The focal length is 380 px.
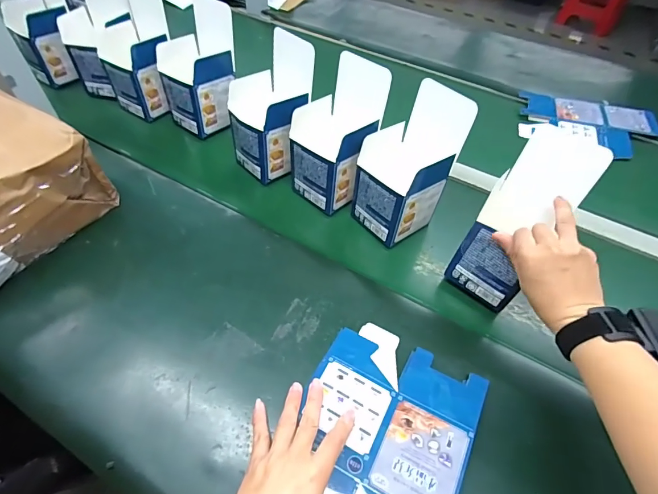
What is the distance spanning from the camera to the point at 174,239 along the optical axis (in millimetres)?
505

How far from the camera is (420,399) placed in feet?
1.276

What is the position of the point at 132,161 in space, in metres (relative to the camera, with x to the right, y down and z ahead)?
(-0.308, -0.134, 0.598)

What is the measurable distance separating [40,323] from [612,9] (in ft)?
9.063

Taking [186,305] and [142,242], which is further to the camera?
[142,242]

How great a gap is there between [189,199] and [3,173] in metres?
0.203

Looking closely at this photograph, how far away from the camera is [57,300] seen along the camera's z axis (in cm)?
44.1

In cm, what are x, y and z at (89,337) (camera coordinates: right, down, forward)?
(-25.9, 9.8, 41.3)

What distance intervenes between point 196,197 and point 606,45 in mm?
2480

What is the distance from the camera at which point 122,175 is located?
56.7 cm

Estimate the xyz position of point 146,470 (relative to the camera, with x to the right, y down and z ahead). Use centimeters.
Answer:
(-16.6, 20.3, 34.6)

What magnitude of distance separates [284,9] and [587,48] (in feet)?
6.503

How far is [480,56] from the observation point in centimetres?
83.5

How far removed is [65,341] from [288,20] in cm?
84.3

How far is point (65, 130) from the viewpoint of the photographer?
43.6 cm

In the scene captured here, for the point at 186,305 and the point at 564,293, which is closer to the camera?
the point at 564,293

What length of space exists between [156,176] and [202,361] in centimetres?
31.0

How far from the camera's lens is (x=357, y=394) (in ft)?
1.279

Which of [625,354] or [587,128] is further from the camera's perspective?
[587,128]

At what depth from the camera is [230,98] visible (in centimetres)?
53.8

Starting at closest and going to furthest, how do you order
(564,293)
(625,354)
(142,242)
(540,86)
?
(625,354), (564,293), (142,242), (540,86)

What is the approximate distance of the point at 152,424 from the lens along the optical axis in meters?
0.370

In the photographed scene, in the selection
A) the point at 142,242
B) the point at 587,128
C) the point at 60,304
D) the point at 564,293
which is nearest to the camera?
the point at 564,293
